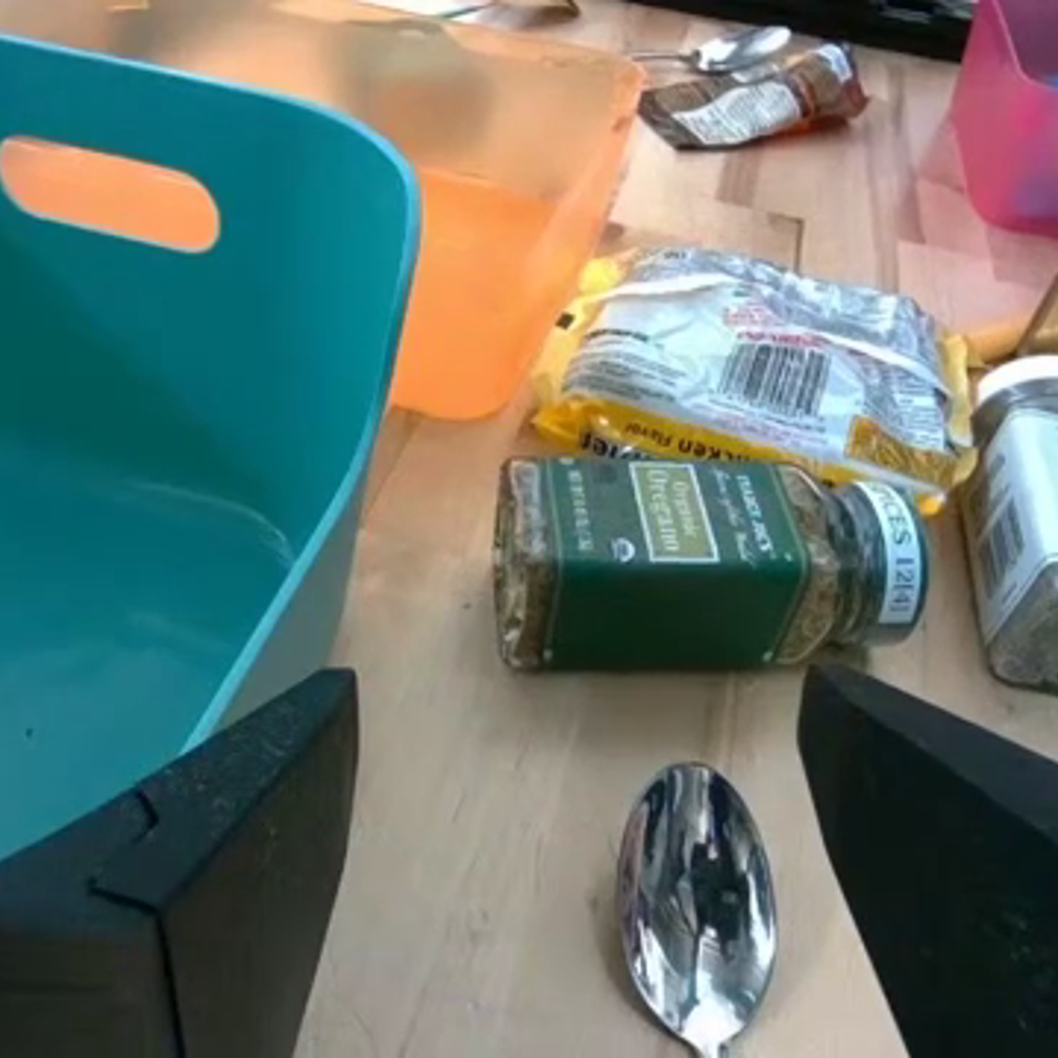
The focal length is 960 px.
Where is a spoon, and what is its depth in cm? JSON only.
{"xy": [697, 868], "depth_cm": 20.2}
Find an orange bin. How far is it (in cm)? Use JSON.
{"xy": [501, 104], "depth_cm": 42.1}
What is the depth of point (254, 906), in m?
0.07
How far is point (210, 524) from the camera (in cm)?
27.7
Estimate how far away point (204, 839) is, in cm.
6.6
